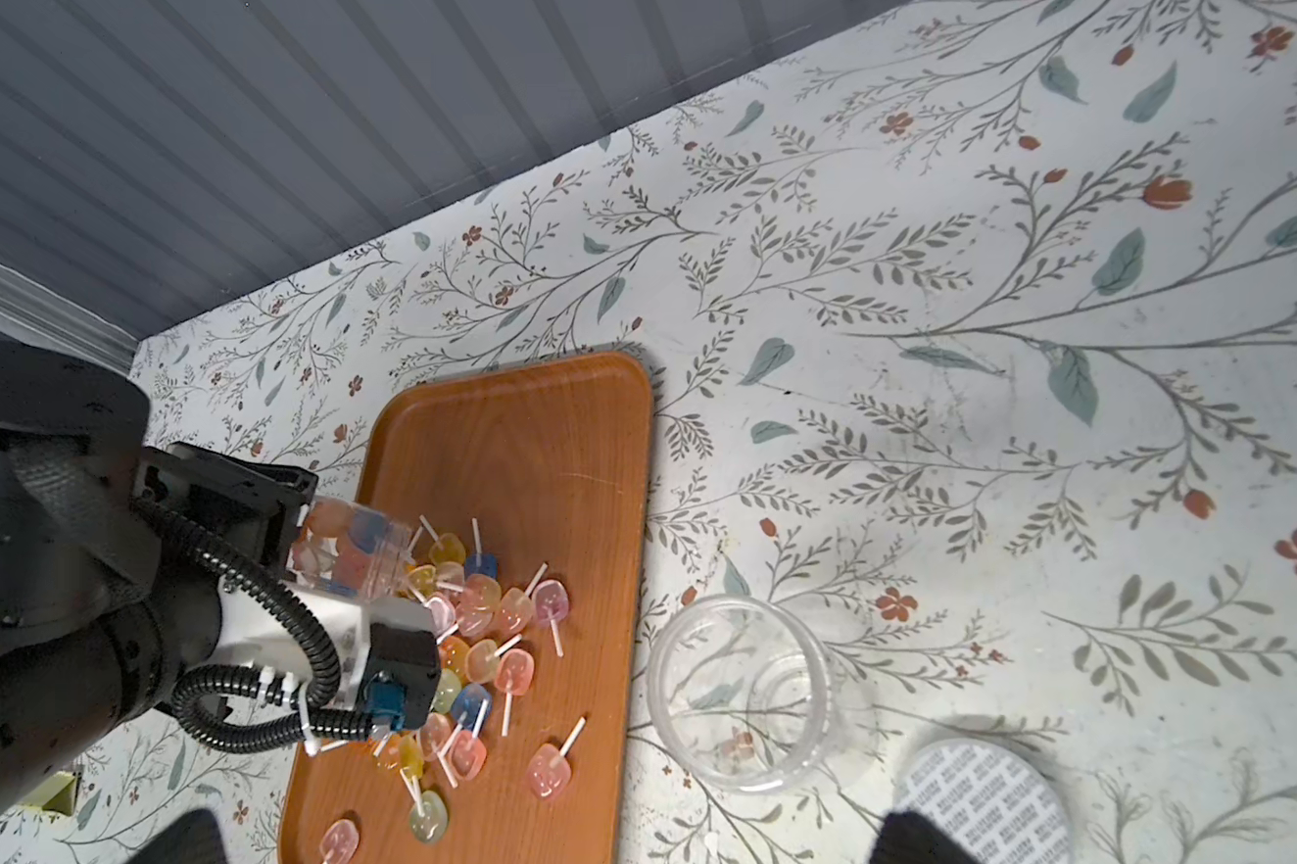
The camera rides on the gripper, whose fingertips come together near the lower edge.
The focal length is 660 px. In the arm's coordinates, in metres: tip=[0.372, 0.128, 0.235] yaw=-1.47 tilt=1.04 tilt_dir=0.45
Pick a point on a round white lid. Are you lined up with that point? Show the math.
Round white lid: pixel (983, 815)
Going straight down, the gripper lands at: (829, 851)
Gap right in the picture: about 0.055 m
Gap up in the picture: about 0.011 m
Picture right, in the arm's axes = (cos(yaw), sin(yaw)) = (cos(-1.47), sin(-1.47)) = (0.101, -0.995)
Picture up, in the arm's axes = (-sin(yaw), cos(yaw)) = (0.995, 0.101)
Move = gap right * picture right + gap up * picture up = 0.055 * (0.101, -0.995) + 0.011 * (0.995, 0.101) = (0.017, -0.054) m
Target = tip + move = (0.372, 0.128) + (0.017, -0.054) = (0.389, 0.074) m
Length of the move = sqrt(0.017^2 + (-0.054)^2) = 0.057 m
Lined up (within 0.02 m)? 0.057 >= 0.02, so no
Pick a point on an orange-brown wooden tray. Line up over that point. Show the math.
Orange-brown wooden tray: pixel (522, 449)
Going straight down, the gripper lands at: (829, 851)
Gap right in the picture: about -0.144 m
Gap up in the picture: about 0.205 m
Picture right, in the arm's axes = (cos(yaw), sin(yaw)) = (cos(-1.47), sin(-1.47)) = (0.101, -0.995)
Picture up, in the arm's axes = (-sin(yaw), cos(yaw)) = (0.995, 0.101)
Move = gap right * picture right + gap up * picture up = -0.144 * (0.101, -0.995) + 0.205 * (0.995, 0.101) = (0.189, 0.164) m
Target = tip + move = (0.372, 0.128) + (0.189, 0.164) = (0.561, 0.292) m
Length of the move = sqrt(0.189^2 + 0.164^2) = 0.250 m
Lined up before moving (within 0.02 m)? 0.250 >= 0.02, so no
